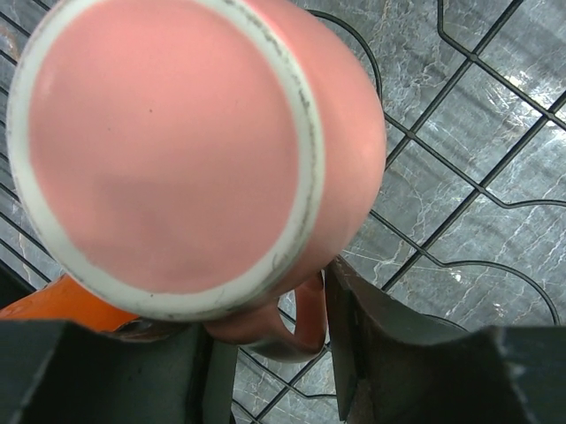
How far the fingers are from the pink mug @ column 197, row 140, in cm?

8.6

